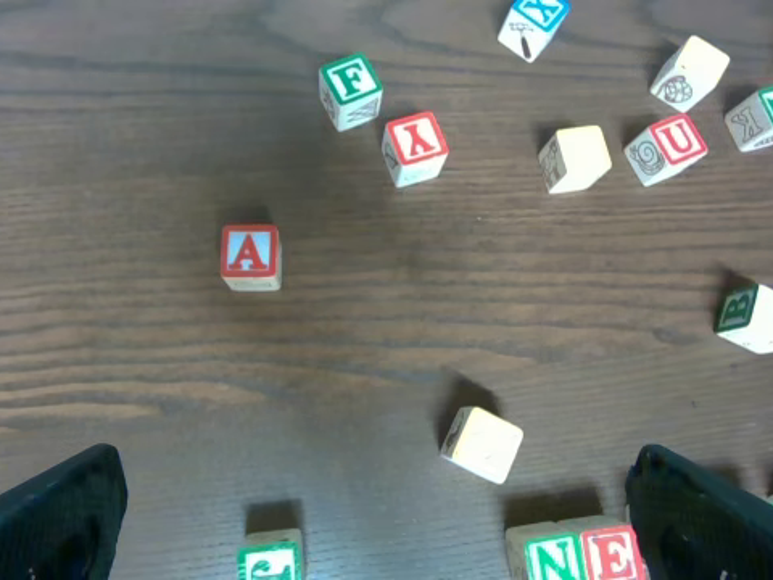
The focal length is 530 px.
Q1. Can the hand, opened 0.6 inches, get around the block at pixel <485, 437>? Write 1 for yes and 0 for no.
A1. 0

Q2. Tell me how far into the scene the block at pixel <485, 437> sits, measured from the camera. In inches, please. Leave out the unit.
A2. 10.7

